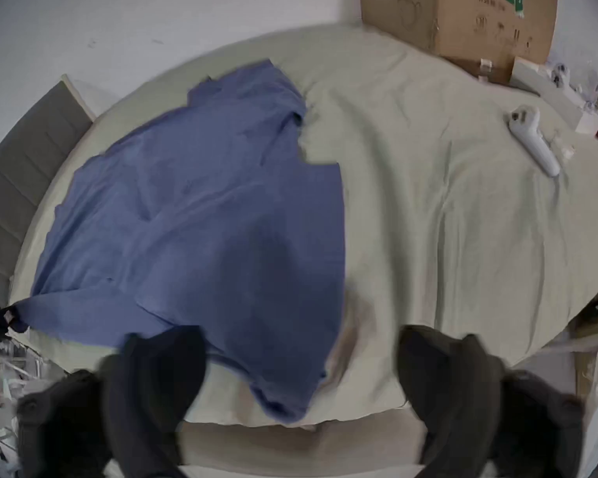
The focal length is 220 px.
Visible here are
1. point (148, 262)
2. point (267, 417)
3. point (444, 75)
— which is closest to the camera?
point (267, 417)

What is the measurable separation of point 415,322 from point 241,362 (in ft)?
0.41

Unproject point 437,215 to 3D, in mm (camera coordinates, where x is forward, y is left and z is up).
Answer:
(170, -121, 20)

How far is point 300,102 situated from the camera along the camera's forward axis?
0.26 meters

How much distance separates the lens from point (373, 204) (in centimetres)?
18.6

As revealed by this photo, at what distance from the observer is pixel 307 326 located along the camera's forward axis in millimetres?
149

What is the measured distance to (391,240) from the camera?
16.7 cm

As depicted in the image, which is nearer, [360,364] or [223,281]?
[360,364]

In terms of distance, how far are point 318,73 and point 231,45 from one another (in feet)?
2.18

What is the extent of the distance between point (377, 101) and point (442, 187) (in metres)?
0.17

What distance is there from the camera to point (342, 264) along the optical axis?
16.5 cm

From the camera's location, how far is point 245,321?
0.525 ft

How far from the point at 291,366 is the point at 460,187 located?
218mm

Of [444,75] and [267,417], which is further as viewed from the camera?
[444,75]

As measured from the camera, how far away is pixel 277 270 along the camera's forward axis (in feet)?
0.58

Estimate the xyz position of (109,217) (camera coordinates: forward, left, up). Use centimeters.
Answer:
(24.5, 27.5, 2.8)

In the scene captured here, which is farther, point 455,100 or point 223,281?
point 455,100

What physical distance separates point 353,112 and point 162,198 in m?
0.27

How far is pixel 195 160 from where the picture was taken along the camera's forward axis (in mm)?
255

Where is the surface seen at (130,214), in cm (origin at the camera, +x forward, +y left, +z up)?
(24.0, 22.5, 3.1)

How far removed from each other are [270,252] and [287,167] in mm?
94

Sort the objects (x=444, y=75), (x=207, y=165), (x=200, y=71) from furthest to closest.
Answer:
(x=200, y=71)
(x=444, y=75)
(x=207, y=165)

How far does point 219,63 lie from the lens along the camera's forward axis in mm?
512
